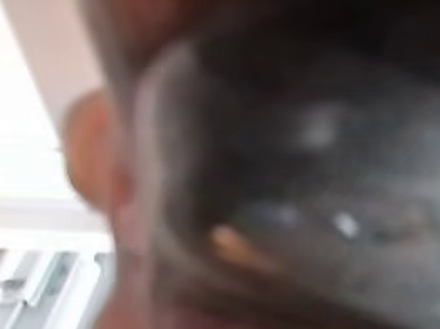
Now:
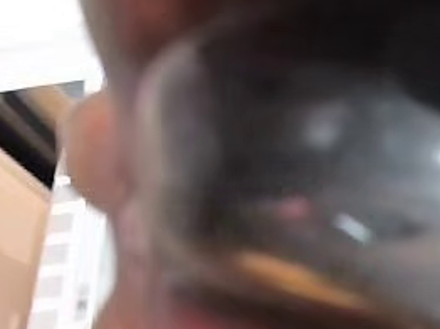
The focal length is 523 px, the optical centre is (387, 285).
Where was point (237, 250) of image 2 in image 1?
moved
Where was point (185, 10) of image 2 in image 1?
on the gripper
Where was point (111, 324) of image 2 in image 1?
on the gripper
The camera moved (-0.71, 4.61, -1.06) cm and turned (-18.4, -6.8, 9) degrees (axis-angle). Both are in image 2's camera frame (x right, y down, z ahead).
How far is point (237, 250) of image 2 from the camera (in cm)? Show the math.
In image 1: it moved, so can't triangulate
Estimated depth ≈ 6.0 cm
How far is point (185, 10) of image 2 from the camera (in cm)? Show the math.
In image 1: it moves with the camera, so can't triangulate
Estimated depth ≈ 5.4 cm
